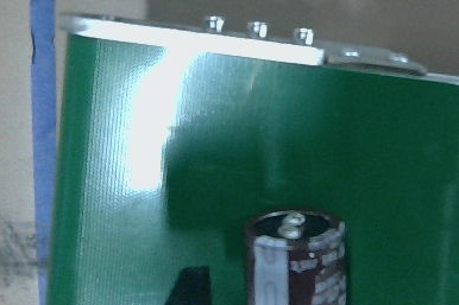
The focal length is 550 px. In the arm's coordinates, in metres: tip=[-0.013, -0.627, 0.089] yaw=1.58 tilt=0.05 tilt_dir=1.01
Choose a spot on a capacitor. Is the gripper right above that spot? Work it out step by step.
Capacitor: at (299, 287)
Spot straight below the gripper: (347, 279)
Error right in the image ≈ -0.014 m
Error up in the image ≈ 0.001 m
Image right, in the arm's axes = (cos(yaw), sin(yaw)) = (cos(1.58), sin(1.58)) = (-0.009, 1.000)
Image up, in the arm's axes = (-sin(yaw), cos(yaw)) = (-1.000, -0.009)
Move = error right × image right + error up × image up = -0.014 × (-0.009, 1.000) + 0.001 × (-1.000, -0.009) = (-0.001, -0.014) m
Target = tip + move = (-0.013, -0.627) + (-0.001, -0.014) = (-0.014, -0.641) m
Length of the move = √((-0.001)² + (-0.014)²) = 0.014 m
Lined up (within 0.02 m)? 0.014 < 0.02, so yes
